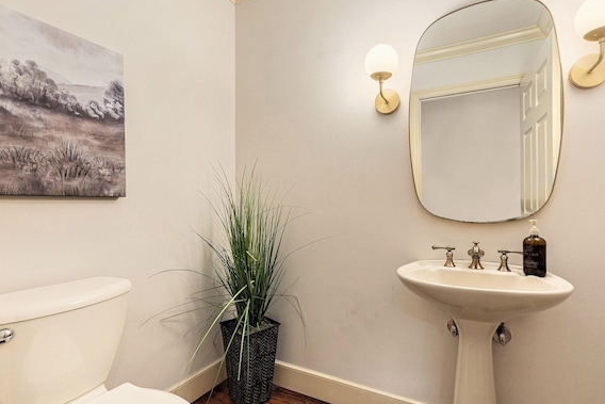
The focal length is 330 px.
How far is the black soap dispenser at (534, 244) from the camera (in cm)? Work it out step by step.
Edge pixels: (534, 219), (534, 276)
Real size ≈ 20.9 cm
Size in the image = 276 − 219 = 57 px
Distance from the camera = focal length × real size / size in the image = 330 × 20.9 / 57 = 121.0 cm
